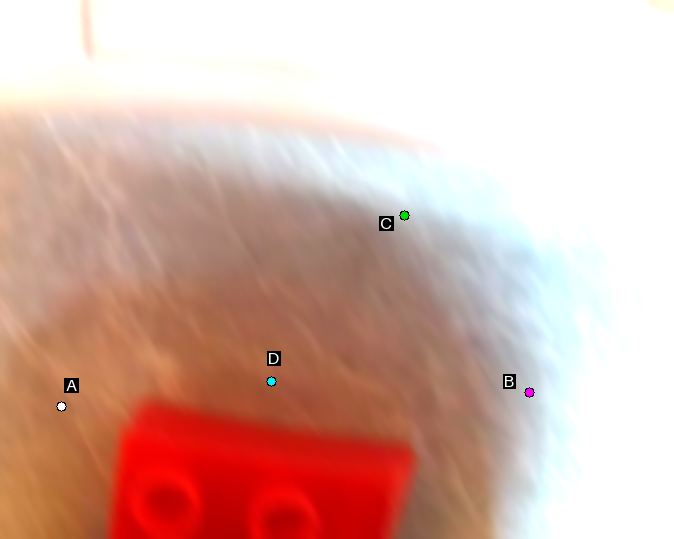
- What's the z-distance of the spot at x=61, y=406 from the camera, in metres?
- About 0.084 m.
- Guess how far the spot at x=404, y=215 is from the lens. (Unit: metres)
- About 0.095 m.
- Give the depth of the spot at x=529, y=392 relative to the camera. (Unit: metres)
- About 0.101 m.
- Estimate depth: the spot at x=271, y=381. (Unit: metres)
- About 0.091 m.
